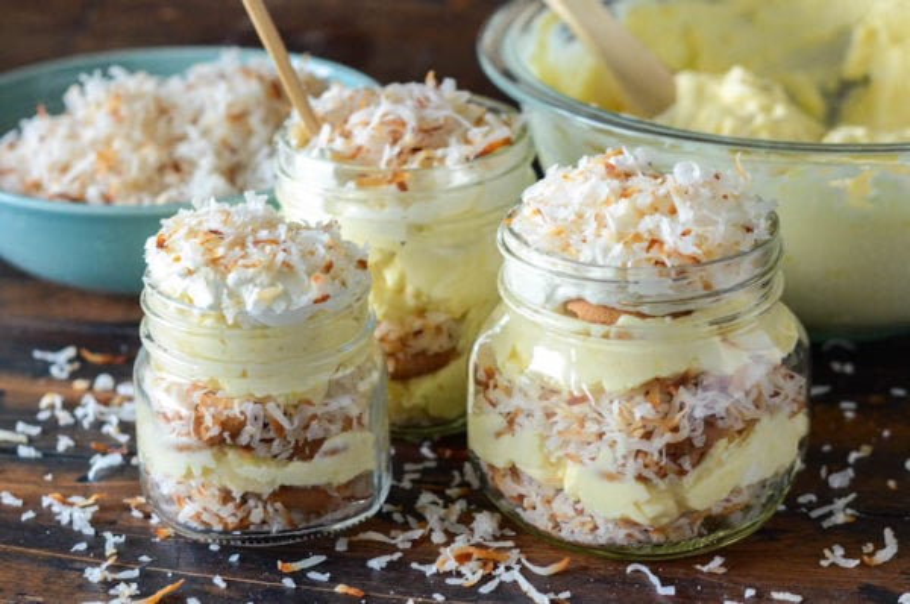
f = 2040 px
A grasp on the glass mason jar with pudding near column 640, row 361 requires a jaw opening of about 104 mm.
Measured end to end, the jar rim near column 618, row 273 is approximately 84 mm.
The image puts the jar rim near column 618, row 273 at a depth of 610 mm.
